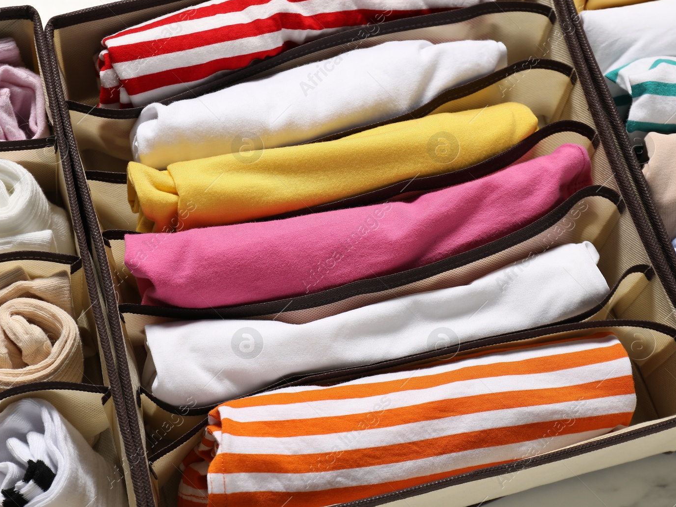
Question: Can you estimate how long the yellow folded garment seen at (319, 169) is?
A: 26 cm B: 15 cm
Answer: A

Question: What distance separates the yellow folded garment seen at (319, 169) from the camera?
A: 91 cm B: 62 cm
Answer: B

